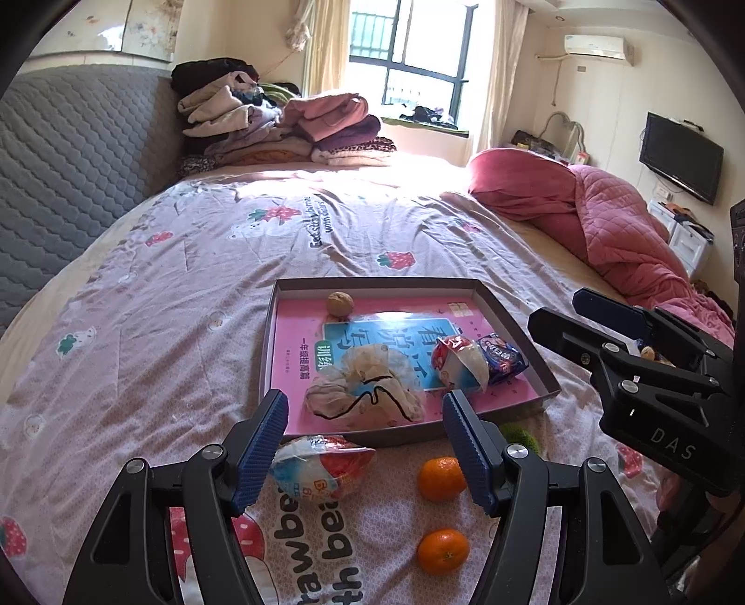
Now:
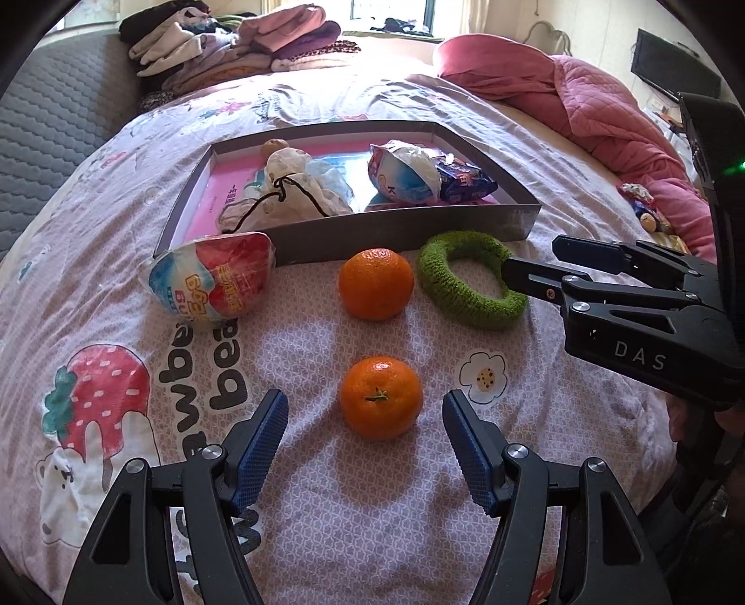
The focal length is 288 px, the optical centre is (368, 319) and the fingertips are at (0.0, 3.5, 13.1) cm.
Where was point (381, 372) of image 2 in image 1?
[449, 542]
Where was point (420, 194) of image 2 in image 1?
[474, 392]
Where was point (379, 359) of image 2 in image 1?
[444, 529]
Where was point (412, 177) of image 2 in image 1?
[470, 379]
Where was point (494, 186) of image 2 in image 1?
[526, 366]
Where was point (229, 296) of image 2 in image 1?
[345, 492]
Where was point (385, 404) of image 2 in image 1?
[450, 559]
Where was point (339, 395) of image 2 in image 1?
[418, 552]
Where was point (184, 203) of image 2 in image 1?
[265, 359]
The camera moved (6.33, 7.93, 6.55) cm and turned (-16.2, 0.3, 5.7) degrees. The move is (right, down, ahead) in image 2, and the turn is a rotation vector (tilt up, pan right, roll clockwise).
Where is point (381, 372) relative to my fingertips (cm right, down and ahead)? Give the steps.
Match in image 1: (449, 542)
Lens distortion: too large to triangulate
Depth by eye ≈ 12.5 cm
Right of the camera = (x - centre x) × depth / focal length = (381 - 368) × 12.5 / 288 = 0.6 cm
Down from the camera = (y - centre y) × depth / focal length = (372 - 319) × 12.5 / 288 = 2.3 cm
From the fingertips = (right, down, depth) - fingertips = (0.6, 2.3, 12.5) - (0.0, 3.5, 13.1) = (0.6, -1.2, -0.6) cm
Between the fingers? maybe
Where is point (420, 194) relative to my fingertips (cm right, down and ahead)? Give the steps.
Match in image 1: (474, 392)
Lens distortion: too large to triangulate
Depth by eye ≈ 20.2 cm
Right of the camera ≈ 4.0 cm
Down from the camera ≈ -9.5 cm
From the fingertips = (right, down, depth) - fingertips = (4.0, -9.5, 20.2) - (0.0, 3.5, 13.1) = (4.0, -13.0, 7.1) cm
Between the fingers? no
